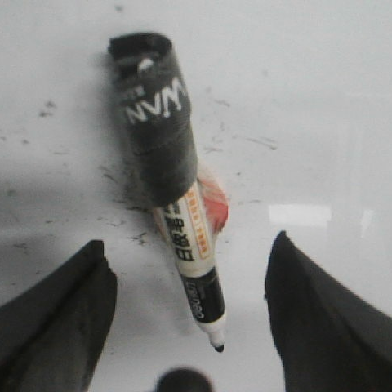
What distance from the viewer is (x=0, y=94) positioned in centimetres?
14.5

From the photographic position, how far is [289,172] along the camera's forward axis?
6.64 inches

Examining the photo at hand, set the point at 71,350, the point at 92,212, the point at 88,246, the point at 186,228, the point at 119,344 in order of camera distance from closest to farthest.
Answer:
the point at 71,350 → the point at 88,246 → the point at 186,228 → the point at 92,212 → the point at 119,344

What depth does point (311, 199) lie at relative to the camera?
0.580 feet

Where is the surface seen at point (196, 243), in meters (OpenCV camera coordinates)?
(0.000, 0.018, 0.154)

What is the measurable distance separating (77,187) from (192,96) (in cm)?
6.2

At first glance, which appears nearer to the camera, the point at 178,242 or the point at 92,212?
the point at 178,242

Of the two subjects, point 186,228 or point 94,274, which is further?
point 186,228

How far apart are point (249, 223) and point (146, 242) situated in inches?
1.90

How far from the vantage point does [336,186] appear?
17.3 cm

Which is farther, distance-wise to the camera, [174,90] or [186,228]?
[186,228]

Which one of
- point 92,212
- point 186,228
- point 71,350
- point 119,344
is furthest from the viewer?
point 119,344

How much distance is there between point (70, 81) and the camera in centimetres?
14.4

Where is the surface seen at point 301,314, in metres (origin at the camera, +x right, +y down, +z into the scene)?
(0.025, 0.027, 0.095)

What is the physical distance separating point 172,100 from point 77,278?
0.199 feet

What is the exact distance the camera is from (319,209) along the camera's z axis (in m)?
0.18

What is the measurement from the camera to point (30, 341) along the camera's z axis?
6.8 cm

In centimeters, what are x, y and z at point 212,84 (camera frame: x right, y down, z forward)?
(0.6, -4.1, 14.5)

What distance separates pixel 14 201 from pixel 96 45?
76 mm

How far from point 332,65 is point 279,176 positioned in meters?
0.05

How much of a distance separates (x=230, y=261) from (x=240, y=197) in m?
0.04

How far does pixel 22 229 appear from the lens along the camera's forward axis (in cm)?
17.8

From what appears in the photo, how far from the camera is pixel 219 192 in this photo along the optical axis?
17.0 centimetres
